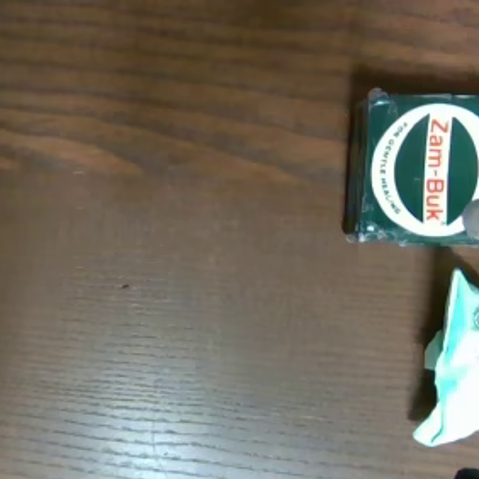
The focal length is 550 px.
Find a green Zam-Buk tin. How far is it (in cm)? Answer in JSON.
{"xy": [430, 160], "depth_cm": 23.3}
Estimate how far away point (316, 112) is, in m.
0.257
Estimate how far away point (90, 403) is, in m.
0.277
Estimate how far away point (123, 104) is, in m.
0.262
